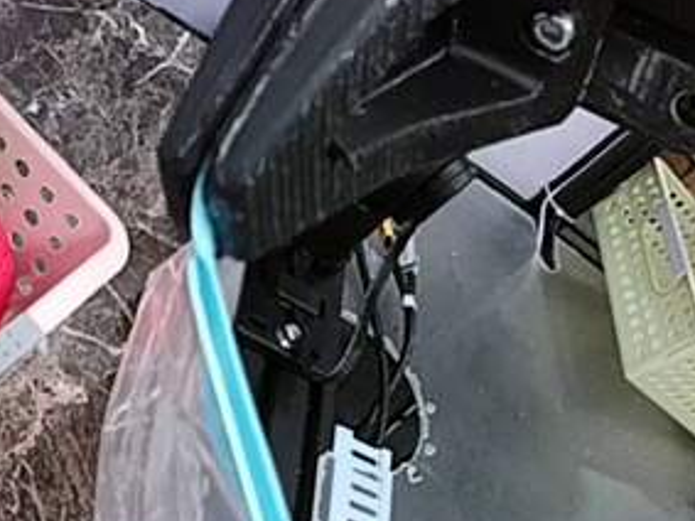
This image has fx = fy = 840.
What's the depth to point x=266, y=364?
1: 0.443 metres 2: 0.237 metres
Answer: 1
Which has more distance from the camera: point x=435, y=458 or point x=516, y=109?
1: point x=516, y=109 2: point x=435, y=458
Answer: 2
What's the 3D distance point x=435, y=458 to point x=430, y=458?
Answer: 0.004 metres
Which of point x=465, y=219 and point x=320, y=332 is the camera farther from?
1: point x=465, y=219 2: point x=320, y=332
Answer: 1
